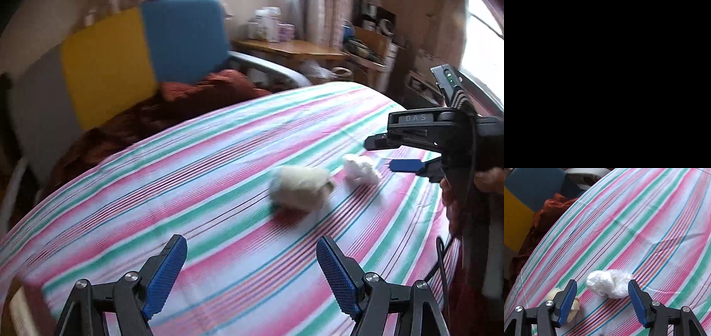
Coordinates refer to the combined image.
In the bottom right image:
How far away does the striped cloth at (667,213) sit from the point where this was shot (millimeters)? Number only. 181
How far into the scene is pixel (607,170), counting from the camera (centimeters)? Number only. 39.5
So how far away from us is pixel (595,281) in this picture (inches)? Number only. 6.0
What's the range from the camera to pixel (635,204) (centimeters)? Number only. 22.1
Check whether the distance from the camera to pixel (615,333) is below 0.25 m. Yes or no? Yes.
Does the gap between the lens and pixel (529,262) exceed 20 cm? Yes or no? Yes.
